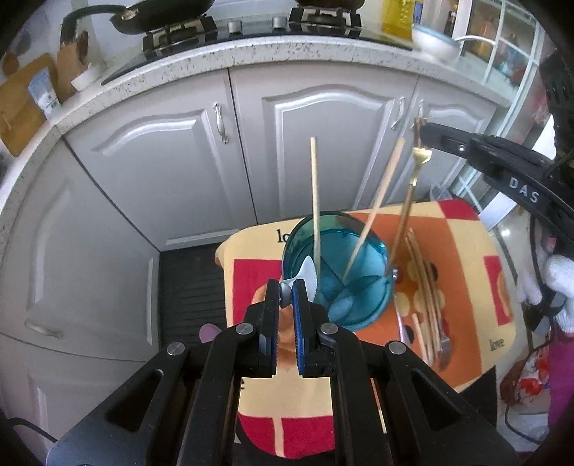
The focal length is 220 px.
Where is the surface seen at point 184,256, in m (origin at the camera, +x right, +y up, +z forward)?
(-0.421, -0.095, 0.876)

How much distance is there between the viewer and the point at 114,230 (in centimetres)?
55.2

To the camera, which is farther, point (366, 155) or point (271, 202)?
point (271, 202)

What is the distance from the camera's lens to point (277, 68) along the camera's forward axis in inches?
13.55

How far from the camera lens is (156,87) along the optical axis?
1.016 feet

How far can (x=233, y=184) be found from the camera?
2.021 feet

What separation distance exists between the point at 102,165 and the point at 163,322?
0.62 m

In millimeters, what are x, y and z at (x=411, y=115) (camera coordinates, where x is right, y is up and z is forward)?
(351, 327, 470)

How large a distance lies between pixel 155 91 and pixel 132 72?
8.4 cm

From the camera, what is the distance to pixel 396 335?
0.947 feet

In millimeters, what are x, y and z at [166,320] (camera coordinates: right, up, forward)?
(-468, -344, 748)

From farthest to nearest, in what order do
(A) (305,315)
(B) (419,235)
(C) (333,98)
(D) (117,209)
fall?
(D) (117,209) → (C) (333,98) → (B) (419,235) → (A) (305,315)

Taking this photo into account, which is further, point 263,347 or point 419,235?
point 419,235

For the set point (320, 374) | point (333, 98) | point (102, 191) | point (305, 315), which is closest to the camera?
point (320, 374)

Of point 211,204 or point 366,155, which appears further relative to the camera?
point 211,204

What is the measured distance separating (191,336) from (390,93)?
100.4 cm

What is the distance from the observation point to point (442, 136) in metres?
0.12

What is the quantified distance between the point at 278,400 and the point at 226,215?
0.60 m

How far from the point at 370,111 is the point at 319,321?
1.790ft

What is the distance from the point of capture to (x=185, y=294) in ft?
2.64

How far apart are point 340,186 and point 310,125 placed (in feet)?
0.92

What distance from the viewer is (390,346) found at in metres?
0.06

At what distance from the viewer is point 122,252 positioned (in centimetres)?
58.6
